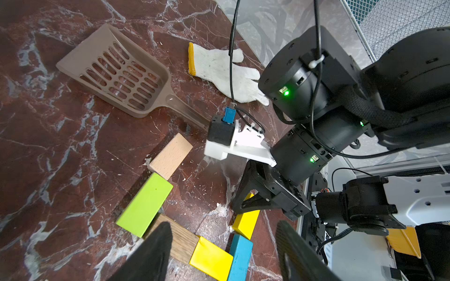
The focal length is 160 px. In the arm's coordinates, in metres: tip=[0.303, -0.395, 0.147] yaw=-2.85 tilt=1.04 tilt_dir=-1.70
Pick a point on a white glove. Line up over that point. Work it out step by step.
White glove: pixel (219, 70)
Spot straight below the gripper: (162, 223)
Gap right in the picture ≈ 0.067 m
Gap up in the picture ≈ 0.266 m
Picture right, in the arm's axes = (cos(yaw), sin(yaw)) = (cos(-2.85), sin(-2.85)) = (-0.958, -0.287)
Picture up, in the arm's axes = (-sin(yaw), cos(yaw)) = (0.287, -0.958)
Move = gap right * picture right + gap up * picture up = 0.067 * (-0.958, -0.287) + 0.266 * (0.287, -0.958) = (0.012, -0.274) m
Goal = tip + move = (0.303, -0.395) + (0.012, -0.274) = (0.315, -0.669) m
Distance to move = sqrt(0.012^2 + (-0.274)^2) = 0.274 m
Lined up to begin with (within 0.02 m)? 0.274 >= 0.02, so no
